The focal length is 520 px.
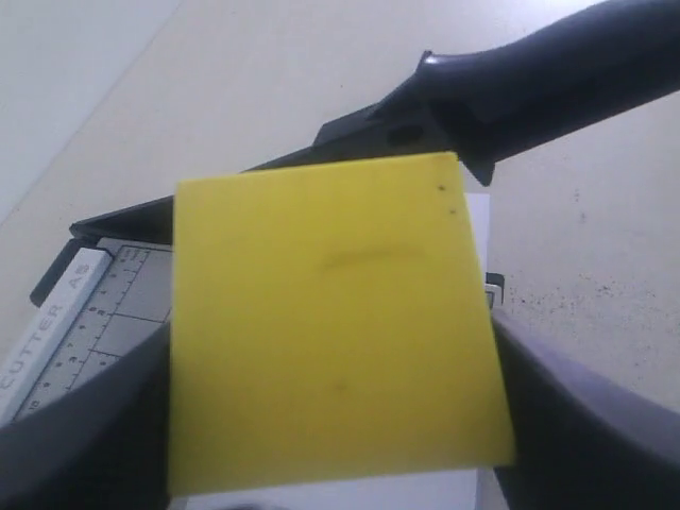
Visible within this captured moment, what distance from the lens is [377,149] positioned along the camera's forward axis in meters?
0.188

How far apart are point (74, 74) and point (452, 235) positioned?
44.7 cm

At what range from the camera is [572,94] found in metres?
0.146

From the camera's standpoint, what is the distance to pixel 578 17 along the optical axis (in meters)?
0.142

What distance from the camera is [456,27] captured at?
0.422 meters

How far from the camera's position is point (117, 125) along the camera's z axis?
45.5 cm

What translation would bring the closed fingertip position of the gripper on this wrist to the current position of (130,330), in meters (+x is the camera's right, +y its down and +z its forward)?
(-0.105, 0.018, 0.142)

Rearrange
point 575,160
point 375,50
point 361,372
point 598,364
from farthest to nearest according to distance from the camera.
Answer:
point 375,50, point 575,160, point 598,364, point 361,372

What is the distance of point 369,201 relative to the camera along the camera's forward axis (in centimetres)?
11.1

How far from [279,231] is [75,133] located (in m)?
0.423

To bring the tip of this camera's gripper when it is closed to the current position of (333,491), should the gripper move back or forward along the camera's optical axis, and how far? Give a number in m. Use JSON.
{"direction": "forward", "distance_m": 0.075}

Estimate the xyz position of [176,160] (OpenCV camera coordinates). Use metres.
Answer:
(-0.124, -0.054, 0.404)

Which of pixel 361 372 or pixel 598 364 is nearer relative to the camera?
pixel 361 372

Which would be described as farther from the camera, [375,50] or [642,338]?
[375,50]

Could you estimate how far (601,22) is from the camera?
136 millimetres

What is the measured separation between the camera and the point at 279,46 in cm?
47.2

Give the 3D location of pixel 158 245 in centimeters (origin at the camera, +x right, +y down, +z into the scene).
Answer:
(-10.0, 0.8, 29.4)

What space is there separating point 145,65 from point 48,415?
495mm

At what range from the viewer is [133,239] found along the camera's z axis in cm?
30.1

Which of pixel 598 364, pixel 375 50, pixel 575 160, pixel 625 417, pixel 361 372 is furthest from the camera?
pixel 375 50

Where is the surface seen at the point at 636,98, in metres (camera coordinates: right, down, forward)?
(0.079, -0.035, 0.139)

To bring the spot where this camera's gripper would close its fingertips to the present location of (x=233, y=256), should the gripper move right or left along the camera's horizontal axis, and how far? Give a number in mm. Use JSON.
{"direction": "left", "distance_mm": 23}

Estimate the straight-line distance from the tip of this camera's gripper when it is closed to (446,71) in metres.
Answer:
0.096

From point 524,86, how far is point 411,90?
34mm

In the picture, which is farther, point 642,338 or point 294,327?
point 642,338

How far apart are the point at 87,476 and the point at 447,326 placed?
0.211ft
